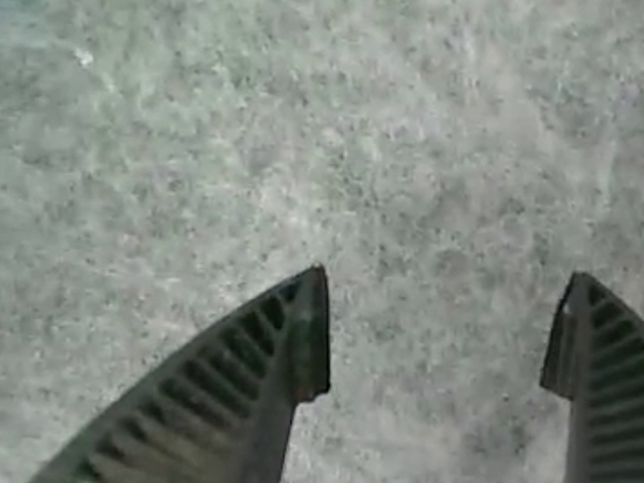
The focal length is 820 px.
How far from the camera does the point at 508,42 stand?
0.549ft

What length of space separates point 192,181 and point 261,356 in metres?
0.060

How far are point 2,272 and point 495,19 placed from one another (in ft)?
0.358

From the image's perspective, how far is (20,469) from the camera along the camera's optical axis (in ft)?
0.533

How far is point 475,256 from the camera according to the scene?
167mm

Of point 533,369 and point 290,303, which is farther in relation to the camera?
point 533,369

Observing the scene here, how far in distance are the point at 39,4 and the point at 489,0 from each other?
3.54 inches

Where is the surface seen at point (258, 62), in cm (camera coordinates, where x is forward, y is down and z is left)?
(16.5, -3.6, 1.3)

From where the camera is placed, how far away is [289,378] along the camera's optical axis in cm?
11.8

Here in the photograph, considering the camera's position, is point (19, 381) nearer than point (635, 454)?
No

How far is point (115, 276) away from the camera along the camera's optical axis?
163 millimetres

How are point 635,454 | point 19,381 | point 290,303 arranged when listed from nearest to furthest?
point 635,454, point 290,303, point 19,381

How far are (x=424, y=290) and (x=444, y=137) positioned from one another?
0.032m

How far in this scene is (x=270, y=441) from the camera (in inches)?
4.18

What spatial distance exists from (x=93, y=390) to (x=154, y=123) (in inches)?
2.05

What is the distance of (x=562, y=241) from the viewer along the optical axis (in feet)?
0.549

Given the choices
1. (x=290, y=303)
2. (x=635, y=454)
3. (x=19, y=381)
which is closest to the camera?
(x=635, y=454)

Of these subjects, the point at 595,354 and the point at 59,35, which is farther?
the point at 59,35

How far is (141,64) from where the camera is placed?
16.4 cm

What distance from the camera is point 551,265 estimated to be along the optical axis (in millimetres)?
167

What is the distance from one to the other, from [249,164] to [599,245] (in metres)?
0.074

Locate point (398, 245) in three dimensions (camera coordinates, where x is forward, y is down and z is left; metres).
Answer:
(0.166, 0.001, -0.015)

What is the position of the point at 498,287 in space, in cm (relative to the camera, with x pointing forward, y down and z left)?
(16.7, 0.9, -3.6)
